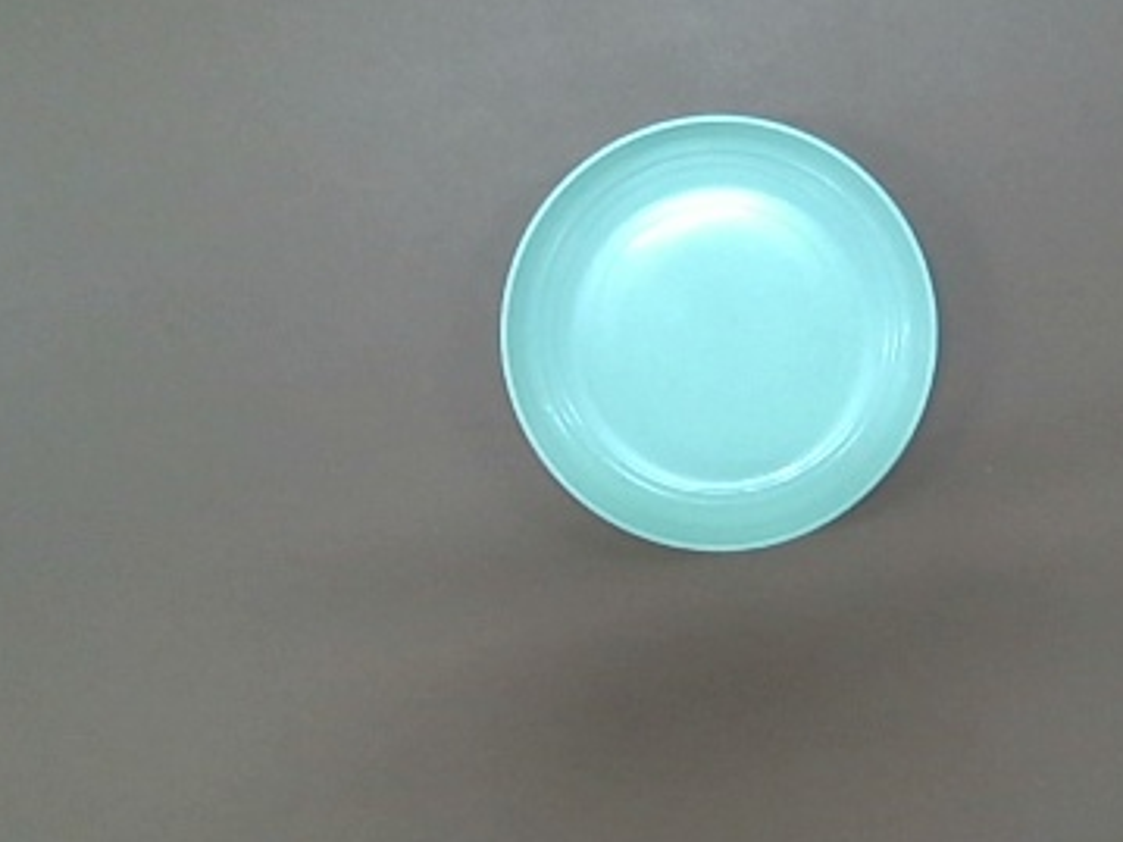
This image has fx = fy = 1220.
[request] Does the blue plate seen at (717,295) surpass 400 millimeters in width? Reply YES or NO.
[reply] NO
